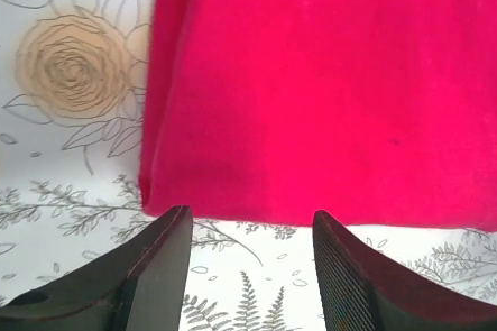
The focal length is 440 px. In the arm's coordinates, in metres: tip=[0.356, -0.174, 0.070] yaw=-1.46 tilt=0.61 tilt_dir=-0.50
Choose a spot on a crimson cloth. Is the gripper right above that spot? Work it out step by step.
Crimson cloth: pixel (367, 57)
Spot straight below the gripper: (217, 175)
Offset right in the picture ≈ 0.066 m
Offset up in the picture ≈ 0.045 m
Picture right, in the arm's axes = (cos(yaw), sin(yaw)) = (cos(-1.46), sin(-1.46)) = (0.111, -0.994)
Picture up, in the arm's axes = (-sin(yaw), cos(yaw)) = (0.994, 0.111)
Move = offset right · picture right + offset up · picture up = 0.066 · (0.111, -0.994) + 0.045 · (0.994, 0.111) = (0.052, -0.061) m
Goal = tip + move = (0.356, -0.174) + (0.052, -0.061) = (0.408, -0.235) m
Length of the move = √(0.052² + (-0.061)²) = 0.080 m
Lined up (within 0.02 m)? 0.080 ≥ 0.02, so no
